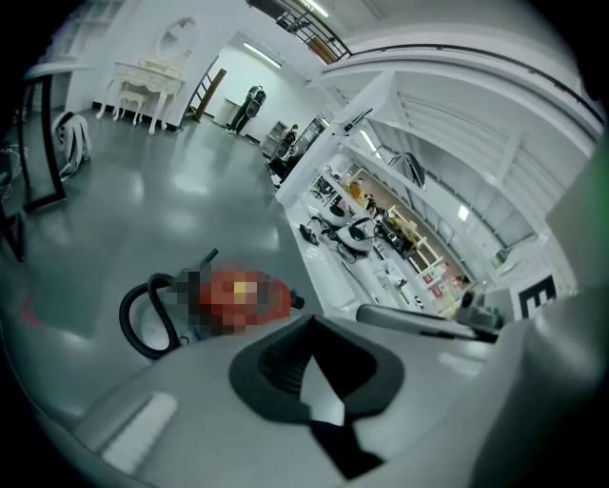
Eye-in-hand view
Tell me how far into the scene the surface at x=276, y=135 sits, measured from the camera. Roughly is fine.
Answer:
about 4.0 metres
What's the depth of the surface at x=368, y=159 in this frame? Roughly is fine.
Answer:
about 1.2 metres
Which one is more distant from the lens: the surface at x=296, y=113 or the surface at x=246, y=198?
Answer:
the surface at x=296, y=113
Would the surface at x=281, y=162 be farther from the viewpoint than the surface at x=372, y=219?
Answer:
yes
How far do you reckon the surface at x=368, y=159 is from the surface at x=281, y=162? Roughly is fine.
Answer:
about 1.9 metres
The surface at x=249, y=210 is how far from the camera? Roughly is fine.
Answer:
about 1.4 metres
